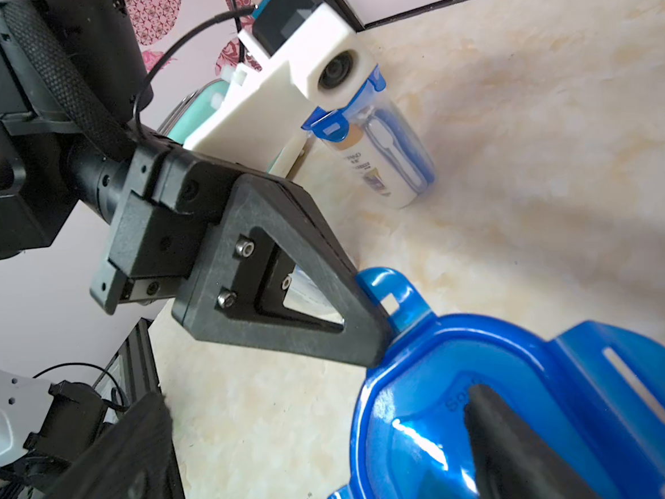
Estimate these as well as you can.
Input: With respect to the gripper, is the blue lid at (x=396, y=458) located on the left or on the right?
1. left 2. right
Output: 2. right
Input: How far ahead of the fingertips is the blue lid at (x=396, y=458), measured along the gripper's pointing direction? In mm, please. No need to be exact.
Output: 13 millimeters.
